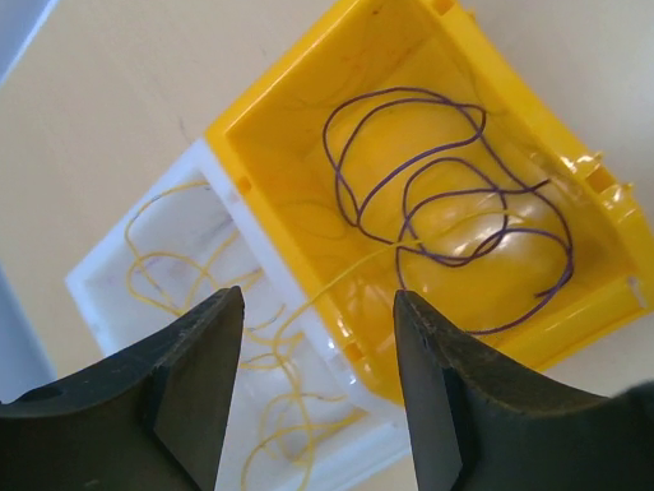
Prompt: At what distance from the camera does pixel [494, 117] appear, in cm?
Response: It's about 23.5cm away.

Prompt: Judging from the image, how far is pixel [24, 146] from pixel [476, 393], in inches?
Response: About 17.0in, straight-line.

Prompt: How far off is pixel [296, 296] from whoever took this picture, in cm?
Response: Close to 21.3cm.

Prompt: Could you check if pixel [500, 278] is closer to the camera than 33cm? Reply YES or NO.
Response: YES

